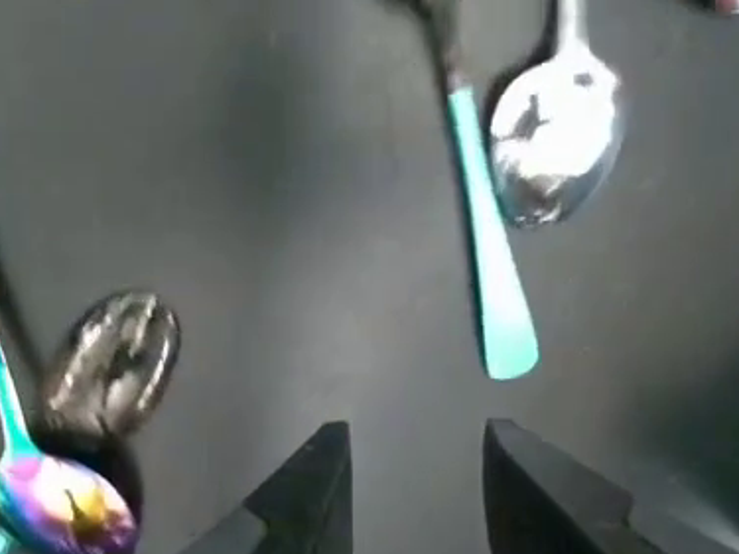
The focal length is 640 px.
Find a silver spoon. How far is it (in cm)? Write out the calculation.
Pixel: (556, 127)
Opposite edges: (505, 215), (599, 60)
Apparent span = sqrt((599 - 505)^2 + (215 - 60)^2) = 181 px
Real span ≈ 5.1 cm
Distance = focal length * real span / apparent span = 640 * 5.1 / 181 = 18.0 cm
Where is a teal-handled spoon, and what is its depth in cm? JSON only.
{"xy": [507, 334], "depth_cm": 21.8}
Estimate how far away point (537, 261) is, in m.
0.209
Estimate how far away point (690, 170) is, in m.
0.203
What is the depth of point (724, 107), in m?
0.196
